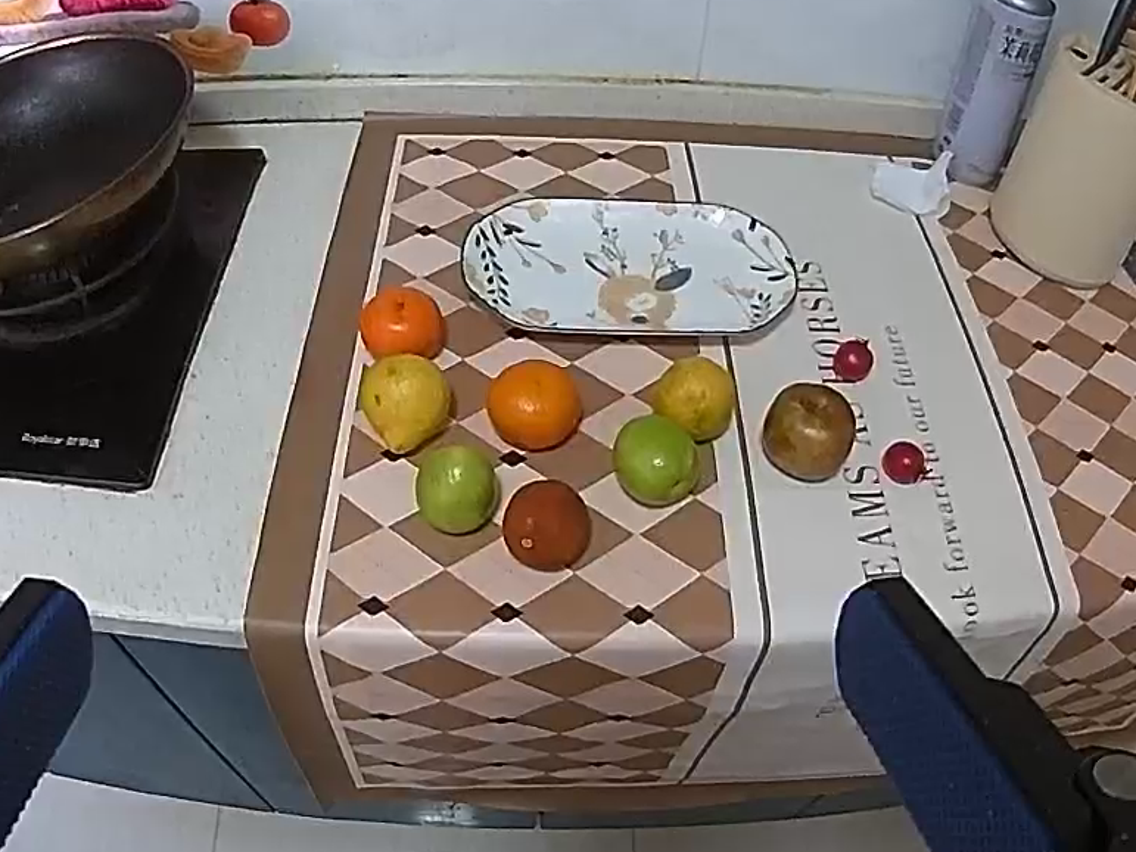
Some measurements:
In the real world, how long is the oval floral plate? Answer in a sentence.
The actual length of the oval floral plate is close to 0.280 m.

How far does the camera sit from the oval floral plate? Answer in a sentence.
From where the picture was taken, the oval floral plate is about 0.752 m away.

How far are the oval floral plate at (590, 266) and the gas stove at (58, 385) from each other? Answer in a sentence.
The estimated distance from the gas stove at (58, 385) to the oval floral plate at (590, 266) is 0.451 m.

